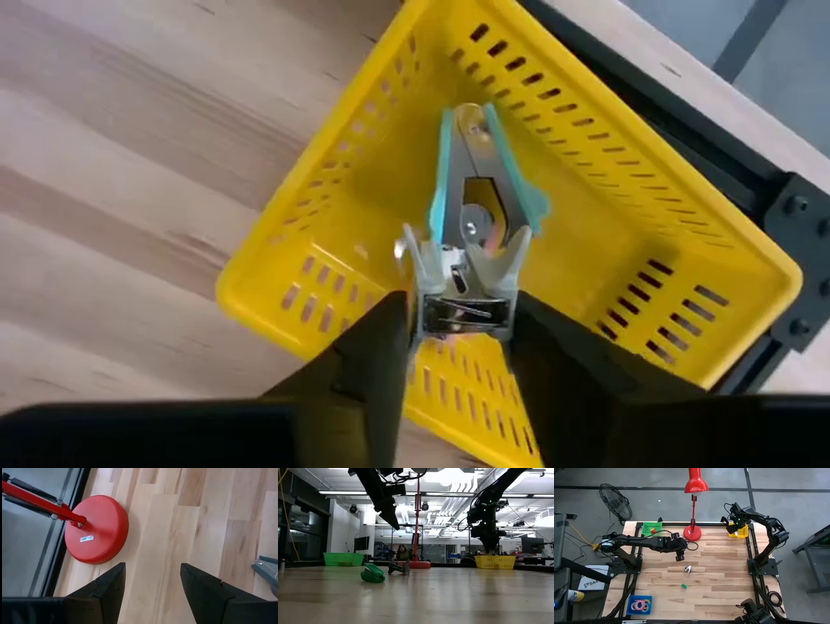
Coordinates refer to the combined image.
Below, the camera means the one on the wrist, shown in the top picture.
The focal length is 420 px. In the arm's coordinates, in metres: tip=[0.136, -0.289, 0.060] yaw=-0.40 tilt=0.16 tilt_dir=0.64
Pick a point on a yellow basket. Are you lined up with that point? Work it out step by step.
Yellow basket: pixel (338, 221)
Spot straight below the gripper: (463, 306)
Gap right in the image ≈ -0.039 m
Gap up in the image ≈ 0.010 m
Image right, in the arm's axes = (cos(yaw), sin(yaw)) = (cos(-0.40), sin(-0.40)) = (0.921, -0.389)
Image up, in the arm's axes = (-sin(yaw), cos(yaw)) = (0.389, 0.921)
Move = gap right · image right + gap up · image up = -0.039 · (0.921, -0.389) + 0.010 · (0.389, 0.921) = (-0.032, 0.024) m
Goal = tip + move = (0.136, -0.289) + (-0.032, 0.024) = (0.104, -0.265) m
Length of the move = √((-0.032)² + 0.024²) = 0.040 m
Lined up (within 0.02 m)? 0.040 ≥ 0.02, so no
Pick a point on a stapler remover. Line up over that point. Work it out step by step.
Stapler remover: pixel (457, 302)
Spot straight below the gripper: (463, 306)
Gap right in the image ≈ -0.004 m
Gap up in the image ≈ 0.007 m
Image right, in the arm's axes = (cos(yaw), sin(yaw)) = (cos(-0.40), sin(-0.40)) = (0.921, -0.389)
Image up, in the arm's axes = (-sin(yaw), cos(yaw)) = (0.389, 0.921)
Move = gap right · image right + gap up · image up = -0.004 · (0.921, -0.389) + 0.007 · (0.389, 0.921) = (-0.001, 0.008) m
Goal = tip + move = (0.136, -0.289) + (-0.001, 0.008) = (0.135, -0.281) m
Length of the move = √((-0.001)² + 0.008²) = 0.008 m
Lined up before moving (within 0.02 m)? 0.008 < 0.02, so yes
